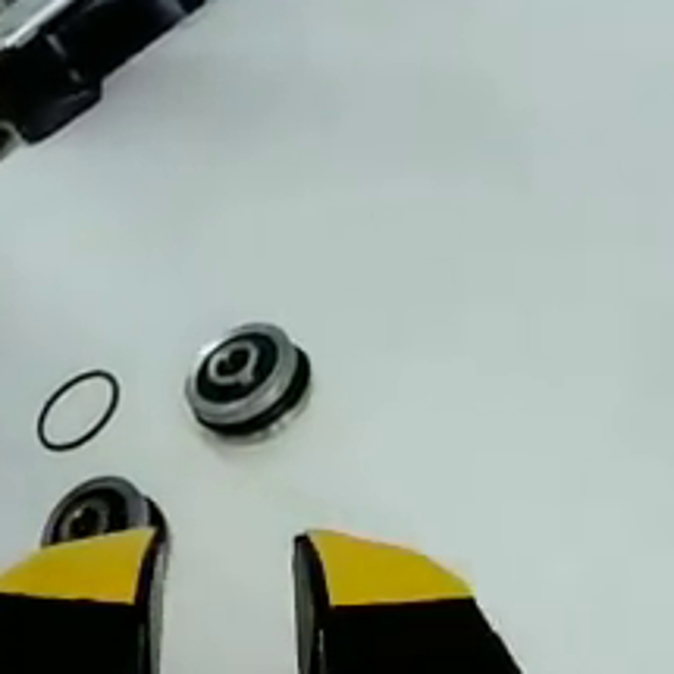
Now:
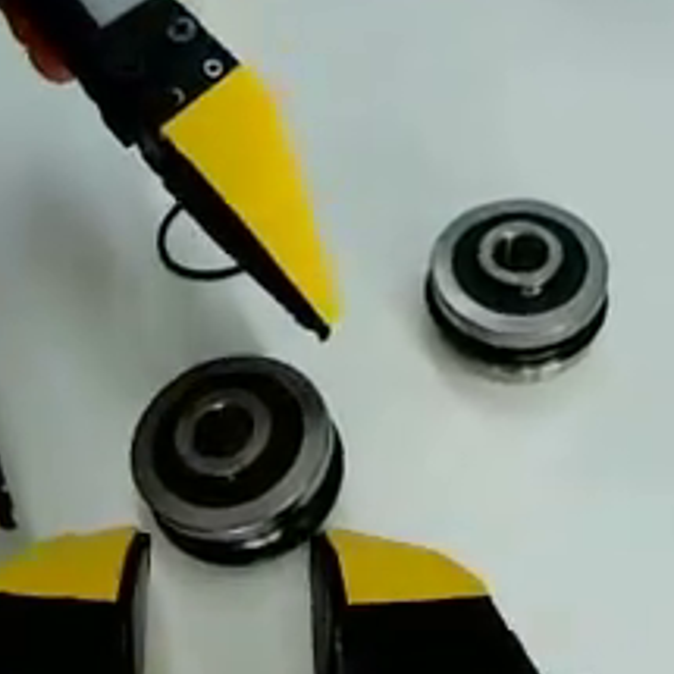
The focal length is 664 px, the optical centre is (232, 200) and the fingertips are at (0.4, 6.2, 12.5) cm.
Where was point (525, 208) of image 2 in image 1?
[244, 331]
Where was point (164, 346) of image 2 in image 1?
[52, 493]
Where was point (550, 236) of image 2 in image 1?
[251, 345]
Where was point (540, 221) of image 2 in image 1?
[250, 337]
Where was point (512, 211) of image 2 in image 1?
[234, 336]
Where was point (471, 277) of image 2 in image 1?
[207, 387]
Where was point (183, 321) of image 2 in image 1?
[59, 473]
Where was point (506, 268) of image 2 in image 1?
[225, 374]
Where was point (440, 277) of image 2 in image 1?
[193, 393]
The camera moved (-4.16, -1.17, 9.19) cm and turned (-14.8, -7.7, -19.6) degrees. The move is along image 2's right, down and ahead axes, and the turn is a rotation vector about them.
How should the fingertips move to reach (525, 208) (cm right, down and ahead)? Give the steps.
In image 1: (244, 331)
Lens distortion: too large to triangulate
Estimated depth ≈ 15.0 cm
Right of the camera ≈ 7.1 cm
Down from the camera ≈ 0.2 cm
From the fingertips = (right, down, depth) − fingertips = (7.1, 0.2, 15.0) − (0.4, 6.2, 12.5) = (6.7, -6.0, 2.5) cm
Would closing now pinch that exact spot? no
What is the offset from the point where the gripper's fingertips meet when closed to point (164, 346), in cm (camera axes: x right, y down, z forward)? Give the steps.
In image 1: (52, 493)
Lens distortion: too large to triangulate
Estimated depth ≈ 17.4 cm
Right of the camera = (x − centre x) × depth ÷ focal length = (164 − 232) × 17.4 ÷ 664 = -1.8 cm
Down from the camera = (y − centre y) × depth ÷ focal length = (346 − 200) × 17.4 ÷ 664 = 3.8 cm
From the fingertips = (right, down, depth) − fingertips = (-1.8, 3.8, 17.4) − (0.4, 6.2, 12.5) = (-2.2, -2.4, 4.9) cm
Would closing now pinch that exact spot? no
